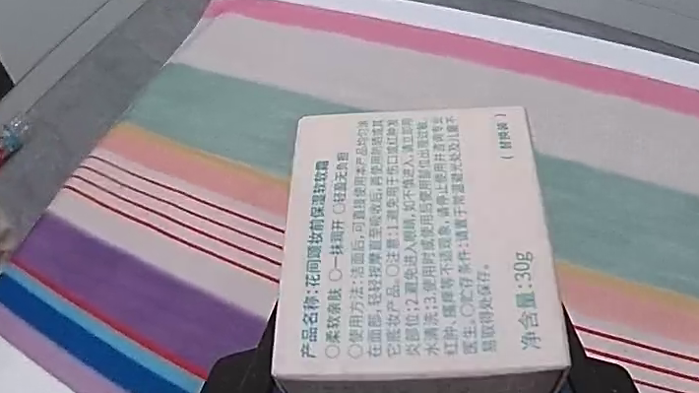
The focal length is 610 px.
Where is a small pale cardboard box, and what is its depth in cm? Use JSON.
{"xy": [419, 319], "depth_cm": 8.4}
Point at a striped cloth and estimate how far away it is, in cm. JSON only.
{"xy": [146, 275], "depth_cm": 40.0}
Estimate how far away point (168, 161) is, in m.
0.470
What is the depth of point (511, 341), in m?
0.082
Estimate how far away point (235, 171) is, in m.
0.457
